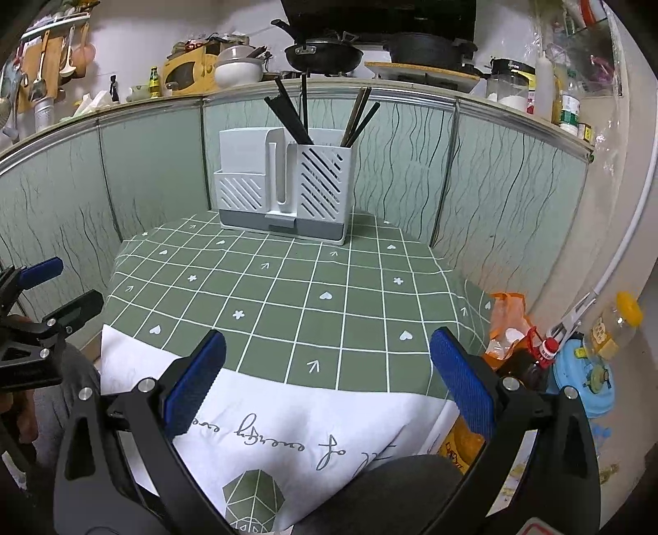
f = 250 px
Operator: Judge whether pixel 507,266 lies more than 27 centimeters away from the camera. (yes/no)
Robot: Yes
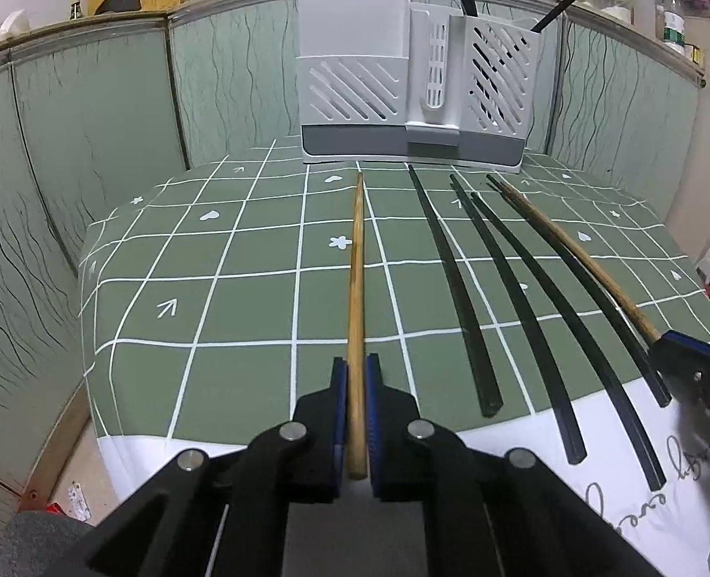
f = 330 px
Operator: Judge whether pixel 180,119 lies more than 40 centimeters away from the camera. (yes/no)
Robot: Yes
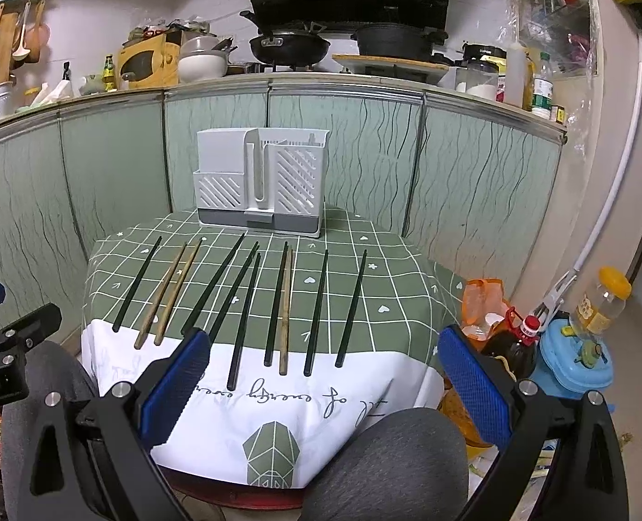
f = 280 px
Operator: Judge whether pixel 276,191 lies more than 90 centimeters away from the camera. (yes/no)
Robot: No
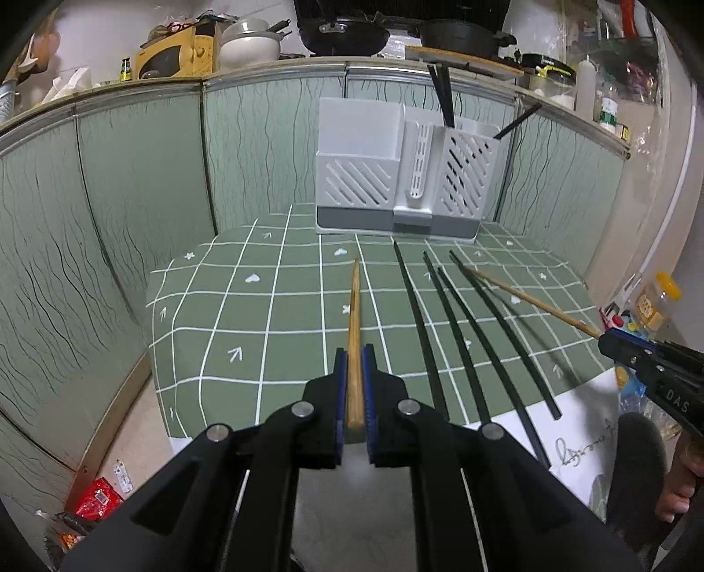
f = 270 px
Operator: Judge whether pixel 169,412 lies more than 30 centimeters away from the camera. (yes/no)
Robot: No
